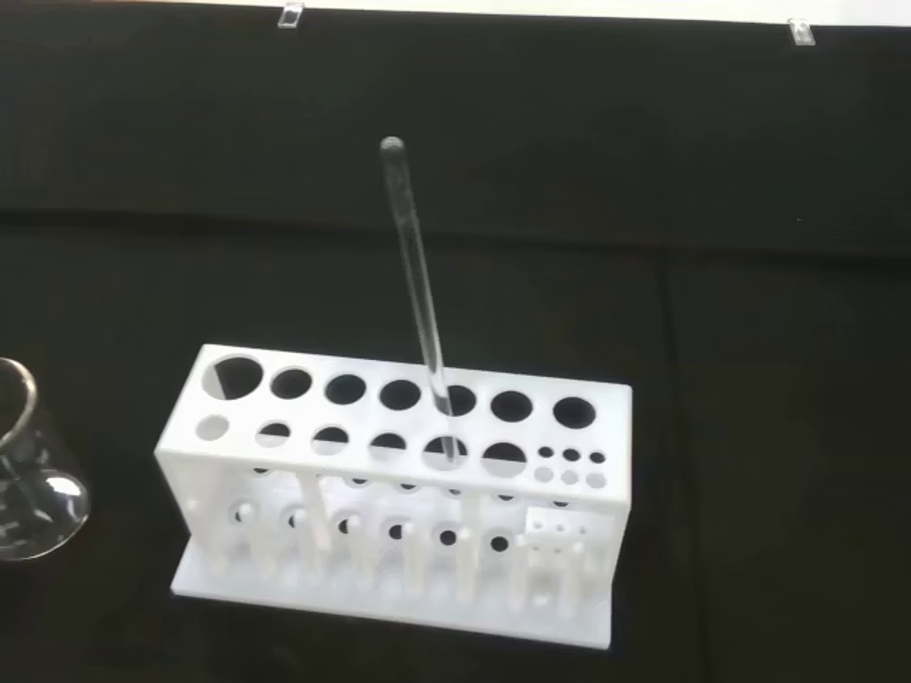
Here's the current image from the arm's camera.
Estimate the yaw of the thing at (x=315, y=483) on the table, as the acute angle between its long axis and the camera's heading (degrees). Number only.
81
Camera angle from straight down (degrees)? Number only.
42
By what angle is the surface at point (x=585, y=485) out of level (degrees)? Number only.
3
